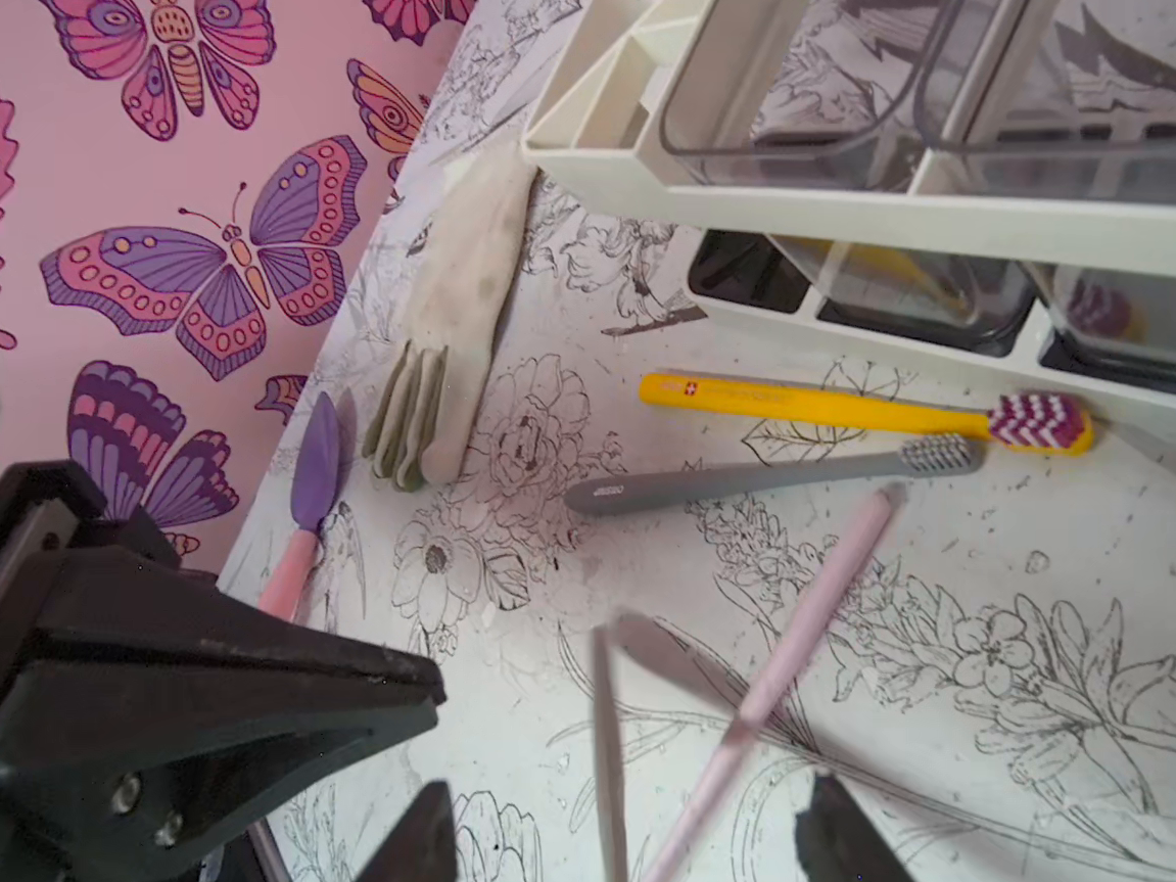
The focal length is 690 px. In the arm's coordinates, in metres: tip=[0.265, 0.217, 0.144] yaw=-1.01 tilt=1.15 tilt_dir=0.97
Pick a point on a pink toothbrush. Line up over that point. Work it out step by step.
Pink toothbrush: at (851, 554)
Where the gripper would land: (971, 843)
Offset right in the image ≈ -0.020 m
Offset up in the image ≈ 0.080 m
Image right, in the arm's axes = (cos(yaw), sin(yaw)) = (cos(-1.01), sin(-1.01)) = (0.532, -0.847)
Image up, in the arm's axes = (-sin(yaw), cos(yaw)) = (0.847, 0.532)
Move = offset right * image right + offset up * image up = -0.020 * (0.532, -0.847) + 0.080 * (0.847, 0.532) = (0.057, 0.059) m
Goal = tip + move = (0.265, 0.217) + (0.057, 0.059) = (0.322, 0.276) m
Length of the move = sqrt(0.057^2 + 0.059^2) = 0.082 m
Lined up before the move (within 0.02 m)? 0.082 >= 0.02, so no
